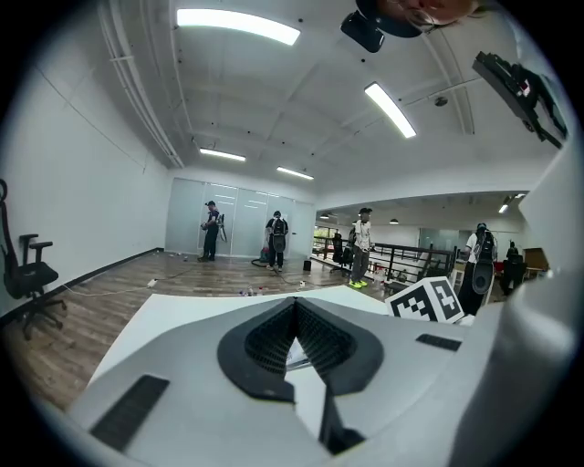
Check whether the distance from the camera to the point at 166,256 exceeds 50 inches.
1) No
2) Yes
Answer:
2)
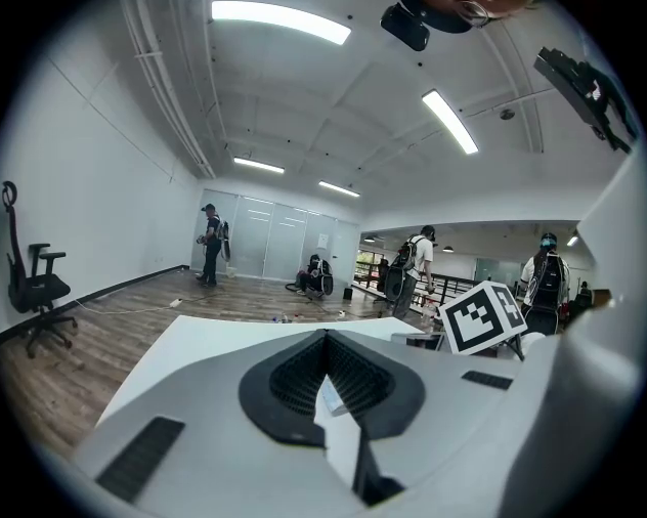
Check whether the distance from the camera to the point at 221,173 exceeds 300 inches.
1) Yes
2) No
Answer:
2)
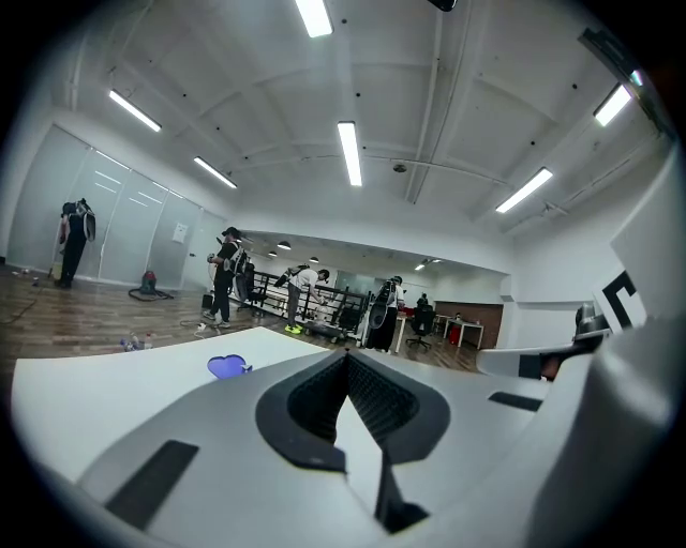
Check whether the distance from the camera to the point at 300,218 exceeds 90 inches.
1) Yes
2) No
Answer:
1)
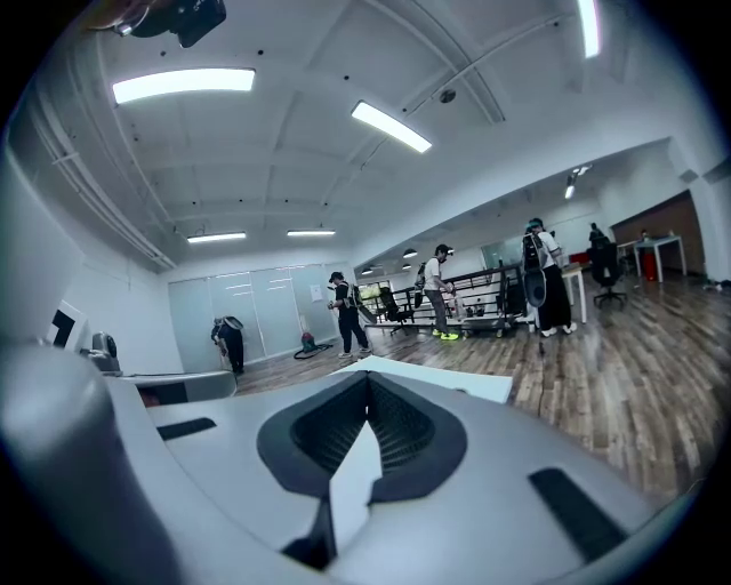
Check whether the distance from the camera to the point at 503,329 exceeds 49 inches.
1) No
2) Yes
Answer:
2)
